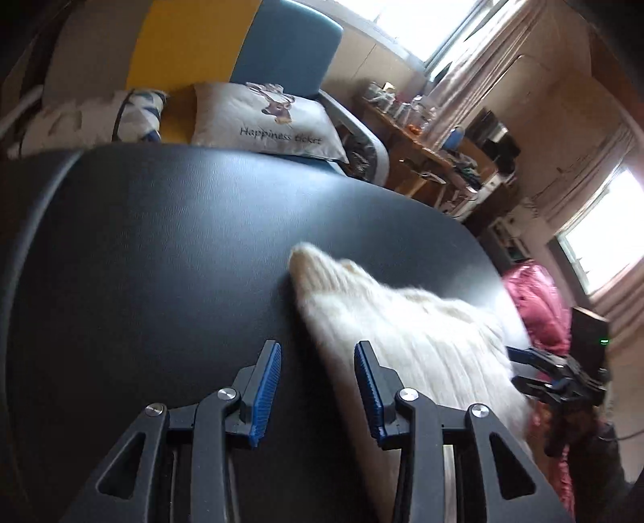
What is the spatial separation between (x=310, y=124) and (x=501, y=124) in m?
2.26

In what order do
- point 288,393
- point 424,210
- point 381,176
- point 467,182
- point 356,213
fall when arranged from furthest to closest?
1. point 467,182
2. point 381,176
3. point 424,210
4. point 356,213
5. point 288,393

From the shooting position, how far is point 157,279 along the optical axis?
0.533 feet

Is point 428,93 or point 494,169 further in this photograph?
point 494,169

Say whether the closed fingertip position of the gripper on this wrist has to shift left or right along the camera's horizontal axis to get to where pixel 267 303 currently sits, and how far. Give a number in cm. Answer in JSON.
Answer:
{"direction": "left", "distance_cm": 4.1}

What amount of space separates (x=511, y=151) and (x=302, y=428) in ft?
9.42

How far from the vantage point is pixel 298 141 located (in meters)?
0.70

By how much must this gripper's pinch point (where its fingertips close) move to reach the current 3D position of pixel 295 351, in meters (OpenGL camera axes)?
(-0.017, -0.020, -0.056)

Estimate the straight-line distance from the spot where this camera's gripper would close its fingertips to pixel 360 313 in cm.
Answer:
5.6

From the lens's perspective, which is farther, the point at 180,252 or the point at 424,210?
the point at 424,210

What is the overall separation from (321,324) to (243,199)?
0.17 m

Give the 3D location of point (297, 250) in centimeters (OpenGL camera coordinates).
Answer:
(-1.7, 2.5, -20.5)

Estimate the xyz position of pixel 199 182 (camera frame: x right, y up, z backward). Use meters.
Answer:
(-0.131, 0.109, -0.237)

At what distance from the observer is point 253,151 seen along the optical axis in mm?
634

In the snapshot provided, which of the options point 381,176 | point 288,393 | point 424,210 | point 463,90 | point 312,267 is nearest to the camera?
point 288,393

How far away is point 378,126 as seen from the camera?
1.24 metres

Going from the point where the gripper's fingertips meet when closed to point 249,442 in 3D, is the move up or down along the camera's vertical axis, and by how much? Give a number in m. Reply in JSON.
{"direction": "down", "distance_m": 0.018}

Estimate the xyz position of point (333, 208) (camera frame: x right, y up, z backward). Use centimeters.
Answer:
(2.1, 9.7, -32.4)

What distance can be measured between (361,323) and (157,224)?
194 mm

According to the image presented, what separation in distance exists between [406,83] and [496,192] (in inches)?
68.58

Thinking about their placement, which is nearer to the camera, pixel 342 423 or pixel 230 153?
pixel 342 423

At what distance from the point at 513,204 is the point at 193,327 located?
305.2cm

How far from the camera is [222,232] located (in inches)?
8.52

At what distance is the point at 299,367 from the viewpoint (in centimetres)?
18.1

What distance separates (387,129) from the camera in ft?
3.81

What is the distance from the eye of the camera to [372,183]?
71.2 centimetres

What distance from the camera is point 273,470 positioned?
127mm
